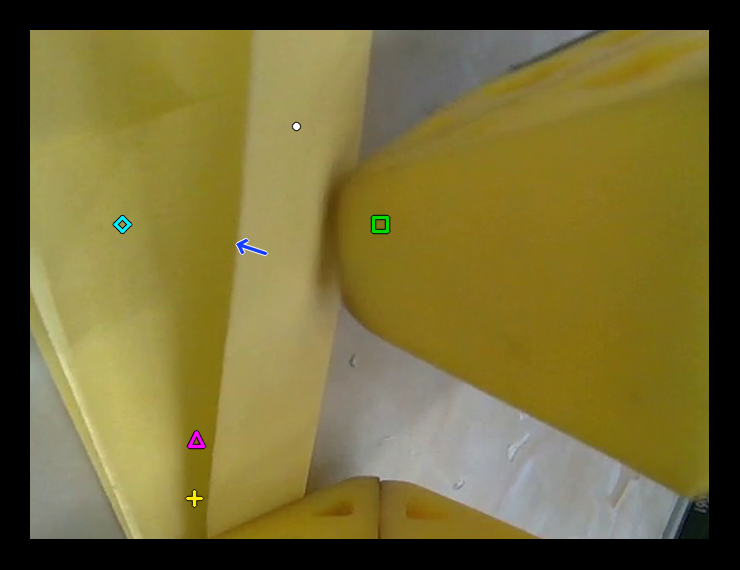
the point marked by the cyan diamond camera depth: 2.4 inches
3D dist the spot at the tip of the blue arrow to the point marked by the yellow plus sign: 1.2 inches
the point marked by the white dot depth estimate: 2.8 inches
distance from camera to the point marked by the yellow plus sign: 2.8 inches
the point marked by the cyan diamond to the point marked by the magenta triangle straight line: 1.0 inches
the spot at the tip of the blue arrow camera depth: 2.7 inches
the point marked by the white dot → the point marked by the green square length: 0.8 inches
